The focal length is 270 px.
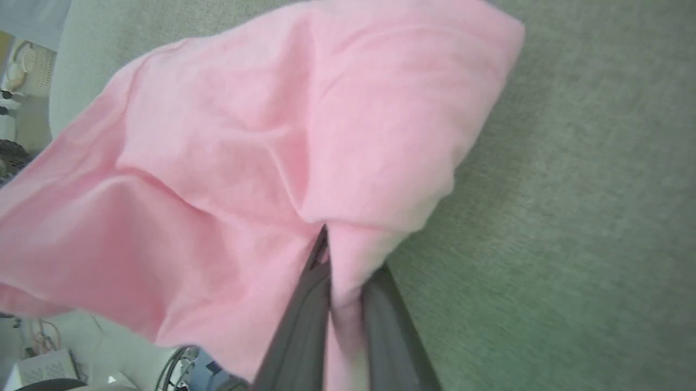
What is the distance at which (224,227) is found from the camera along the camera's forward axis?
11.9 cm

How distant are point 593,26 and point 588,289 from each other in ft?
0.31

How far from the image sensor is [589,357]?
8.8 cm

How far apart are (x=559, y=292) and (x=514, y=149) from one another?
54mm

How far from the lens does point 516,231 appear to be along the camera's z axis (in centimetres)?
9.8

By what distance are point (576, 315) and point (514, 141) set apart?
0.214ft

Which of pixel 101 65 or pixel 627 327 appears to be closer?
pixel 627 327

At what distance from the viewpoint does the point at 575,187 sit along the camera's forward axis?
0.09 metres

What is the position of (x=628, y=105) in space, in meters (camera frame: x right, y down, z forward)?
(0.096, -0.031, 0.086)

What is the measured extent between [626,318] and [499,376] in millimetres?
48

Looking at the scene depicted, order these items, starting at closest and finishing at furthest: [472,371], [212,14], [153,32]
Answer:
[472,371] → [212,14] → [153,32]

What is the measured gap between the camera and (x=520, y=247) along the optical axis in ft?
0.32

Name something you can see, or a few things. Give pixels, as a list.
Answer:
- garment [244,136]

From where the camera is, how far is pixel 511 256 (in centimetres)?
9.9

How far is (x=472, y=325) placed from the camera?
4.11 inches

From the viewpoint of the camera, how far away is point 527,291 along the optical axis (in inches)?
3.80

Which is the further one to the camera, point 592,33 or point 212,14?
point 212,14

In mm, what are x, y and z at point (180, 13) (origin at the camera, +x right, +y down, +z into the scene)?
(-121, -133, 190)
